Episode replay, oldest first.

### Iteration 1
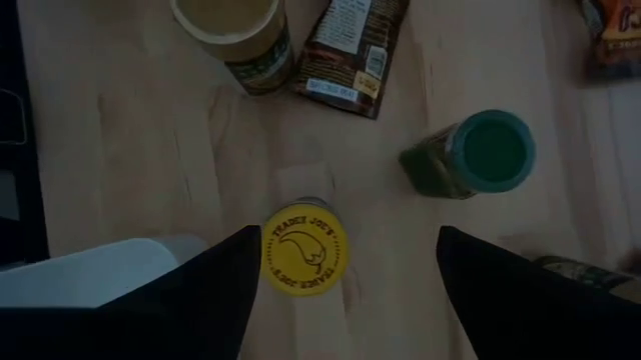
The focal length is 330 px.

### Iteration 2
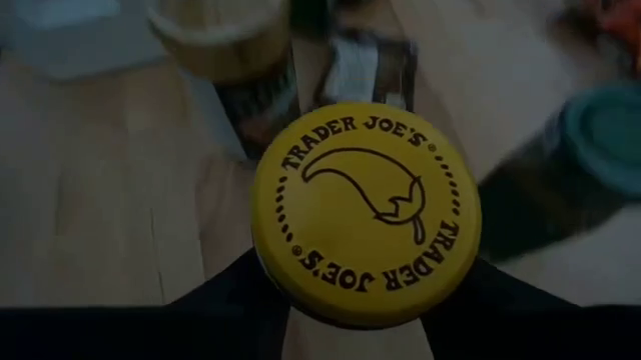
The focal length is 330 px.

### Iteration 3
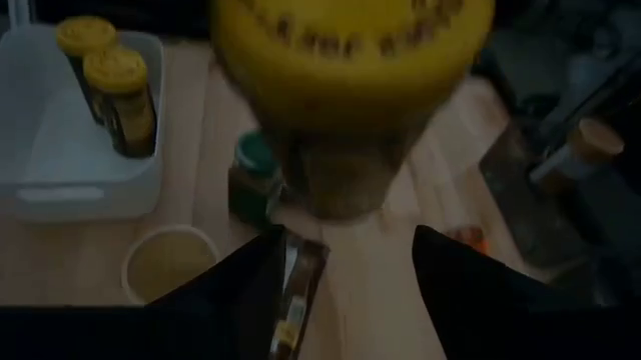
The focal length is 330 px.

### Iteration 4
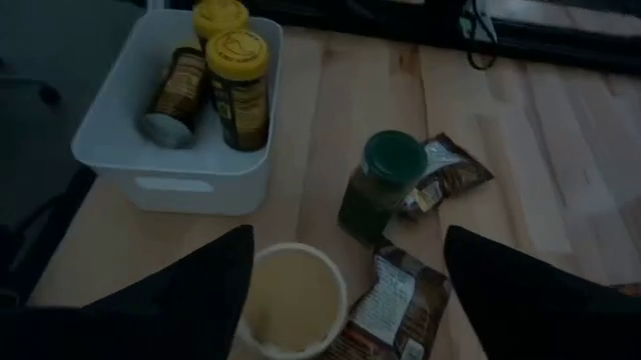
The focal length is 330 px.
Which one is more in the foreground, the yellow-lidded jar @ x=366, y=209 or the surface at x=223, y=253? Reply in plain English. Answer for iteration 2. Weighing the yellow-lidded jar @ x=366, y=209 against the surface at x=223, y=253 for camera distance, the nearer is the yellow-lidded jar @ x=366, y=209.
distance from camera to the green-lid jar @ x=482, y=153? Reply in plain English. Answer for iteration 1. The estimated depth of the green-lid jar @ x=482, y=153 from the camera is 172mm.
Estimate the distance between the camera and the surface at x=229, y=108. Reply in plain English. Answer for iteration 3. The surface at x=229, y=108 appears at a camera distance of 439mm.
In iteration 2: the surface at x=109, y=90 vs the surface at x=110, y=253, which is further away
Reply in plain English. Ranking the surface at x=109, y=90 and the surface at x=110, y=253 by depth, the farther comes out as the surface at x=109, y=90.
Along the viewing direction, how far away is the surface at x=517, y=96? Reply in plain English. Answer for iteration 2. The depth of the surface at x=517, y=96 is 249mm.
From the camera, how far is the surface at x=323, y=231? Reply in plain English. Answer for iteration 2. The distance from the camera to the surface at x=323, y=231 is 65mm.
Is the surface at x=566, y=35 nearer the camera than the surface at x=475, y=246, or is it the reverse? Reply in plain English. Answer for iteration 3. Comparing the surface at x=566, y=35 and the surface at x=475, y=246, the smaller distance from the camera belongs to the surface at x=475, y=246.
